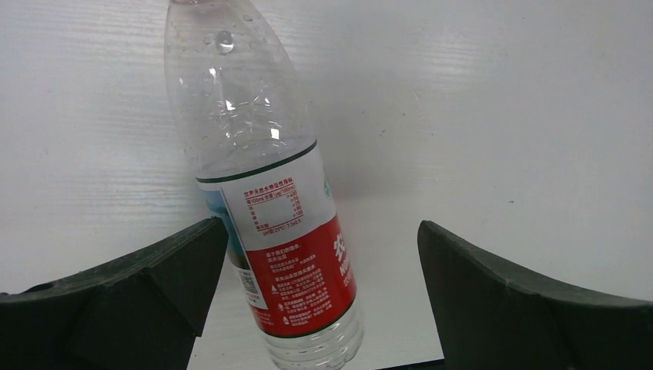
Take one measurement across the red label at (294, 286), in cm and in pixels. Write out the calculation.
Real size ≈ 4.5 cm
Edges: (264, 298), (349, 265)
Size in pixels = √((349 - 264)² + (298 - 265)²) = 91 px
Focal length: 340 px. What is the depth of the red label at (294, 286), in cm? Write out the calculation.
Distance from the camera = focal length × real size / size in pixels = 340 × 4.5 / 91 = 16.8 cm
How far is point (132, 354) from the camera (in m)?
0.082
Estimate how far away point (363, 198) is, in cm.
22.8
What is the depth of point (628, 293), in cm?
33.0
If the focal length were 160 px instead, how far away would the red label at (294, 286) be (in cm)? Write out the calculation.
Distance from the camera = focal length × real size / size in pixels = 160 × 4.5 / 91 = 7.9 cm
